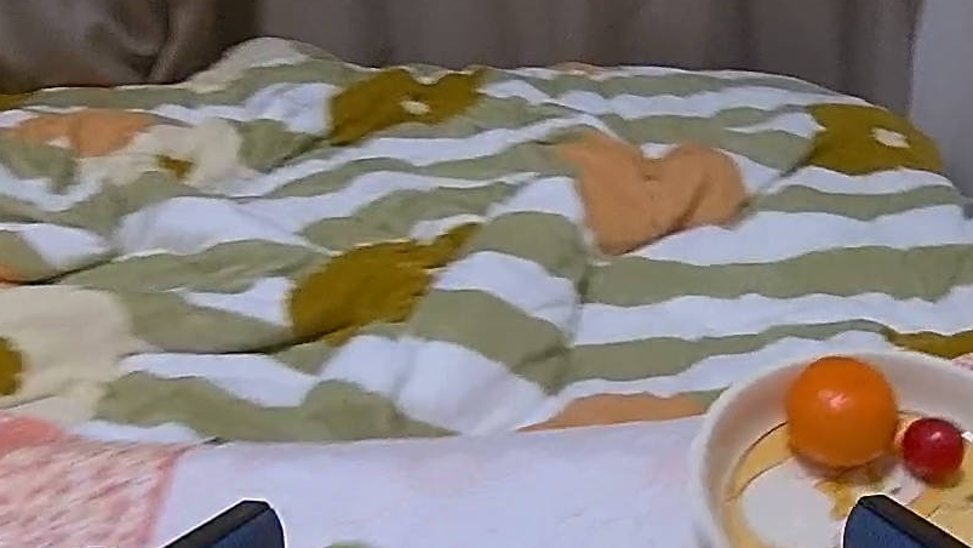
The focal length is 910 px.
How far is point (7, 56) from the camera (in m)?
1.243
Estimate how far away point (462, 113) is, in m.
1.212
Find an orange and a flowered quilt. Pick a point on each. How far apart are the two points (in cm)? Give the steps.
Orange: pixel (837, 403), depth ≈ 41.0 cm
Flowered quilt: pixel (278, 244), depth ≈ 91.4 cm
Offset across the image ≈ 44.0 cm
Depth offset = 91.4 − 41.0 = 50.4 cm
Straight-line distance = √(offset across the image² + depth offset²) = √(44.0² + 50.4²) = 66.9 cm
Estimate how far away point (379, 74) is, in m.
1.297
